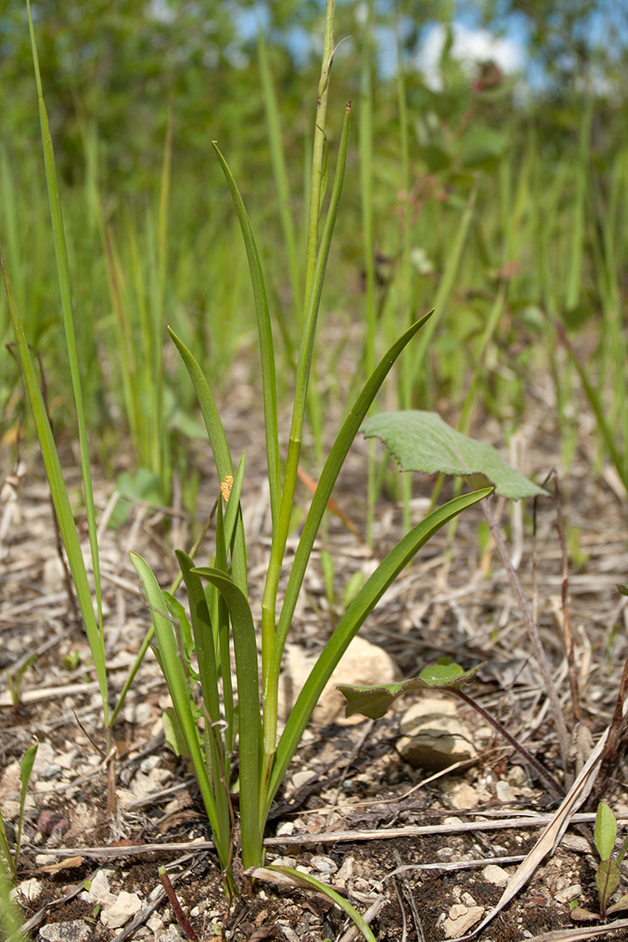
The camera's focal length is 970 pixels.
open gripper how much for the pale rock near 346,671?
A) 2 inches
B) 1 inch
A
How much is the distance from the pale rock near 346,671 to the broad heart-shaped leaf near 445,450?
A) 4 inches
B) 3 inches
C) 2 inches
A
Real size comparison: the long narrow green leaf near 300,414 versus the grass blade near 327,490. Which is bigger?
A) the long narrow green leaf
B) the grass blade
A
Please identify which of the grass blade near 327,490 and the broad heart-shaped leaf near 445,450 is nearest the camera.
A) the grass blade
B) the broad heart-shaped leaf
A
Camera-to-long narrow green leaf near 300,414 range?
A) 12 inches
B) 19 inches
A
How distant is the reddish plant stem near 533,637 from the long narrow green leaf near 300,414?
A) 5 inches
B) 1 inch
C) 3 inches
D) 9 inches
A
